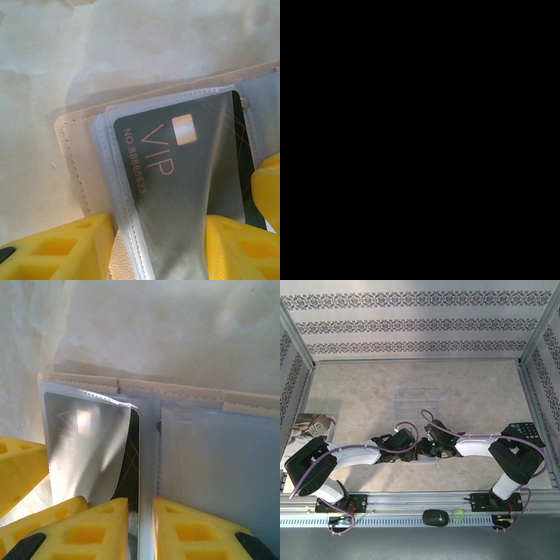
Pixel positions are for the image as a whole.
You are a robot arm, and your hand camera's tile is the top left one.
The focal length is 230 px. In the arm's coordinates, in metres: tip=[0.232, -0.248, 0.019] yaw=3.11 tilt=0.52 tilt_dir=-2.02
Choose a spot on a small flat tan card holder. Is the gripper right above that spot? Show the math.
Small flat tan card holder: at (72, 157)
Spot straight below the gripper: (157, 225)
Error right in the image ≈ -0.034 m
Error up in the image ≈ 0.028 m
Image right, in the arm's axes = (cos(yaw), sin(yaw)) = (cos(3.11), sin(3.11)) = (-1.000, 0.032)
Image up, in the arm's axes = (-sin(yaw), cos(yaw)) = (-0.032, -1.000)
Move = error right × image right + error up × image up = -0.034 × (-1.000, 0.032) + 0.028 × (-0.032, -1.000) = (0.033, -0.029) m
New position = tip + move = (0.232, -0.248) + (0.033, -0.029) = (0.265, -0.277) m
Length of the move = √(0.033² + (-0.029)²) = 0.044 m
Lined up (within 0.02 m)? 0.044 ≥ 0.02, so no
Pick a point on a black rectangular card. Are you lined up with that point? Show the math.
Black rectangular card: at (165, 164)
Spot straight below the gripper: (157, 225)
Error right in the image ≈ 0.001 m
Error up in the image ≈ 0.025 m
Image right, in the arm's axes = (cos(yaw), sin(yaw)) = (cos(3.11), sin(3.11)) = (-1.000, 0.032)
Image up, in the arm's axes = (-sin(yaw), cos(yaw)) = (-0.032, -1.000)
Move = error right × image right + error up × image up = 0.001 × (-1.000, 0.032) + 0.025 × (-0.032, -1.000) = (-0.002, -0.025) m
New position = tip + move = (0.232, -0.248) + (-0.002, -0.025) = (0.230, -0.273) m
Length of the move = √((-0.002)² + (-0.025)²) = 0.025 m
Lined up (within 0.02 m)? 0.025 ≥ 0.02, so no
